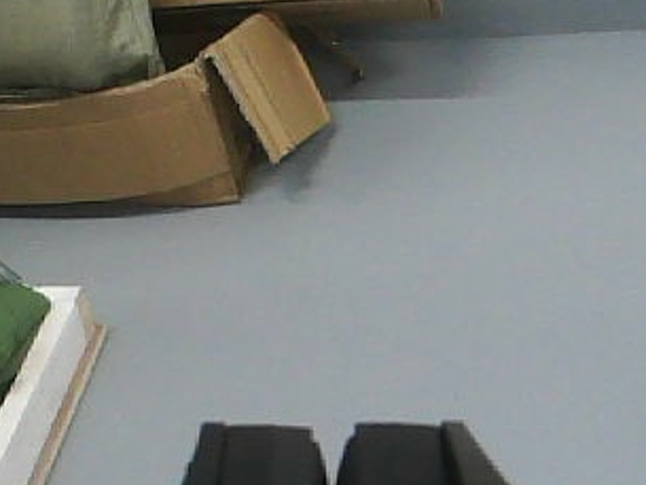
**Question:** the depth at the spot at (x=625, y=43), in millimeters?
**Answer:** ~1999mm.

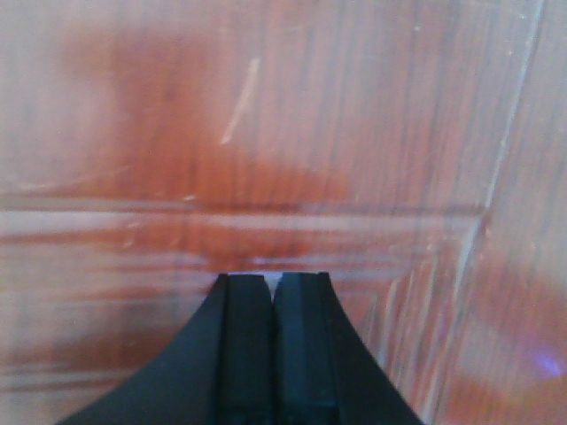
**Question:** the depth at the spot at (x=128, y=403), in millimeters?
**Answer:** ~62mm.

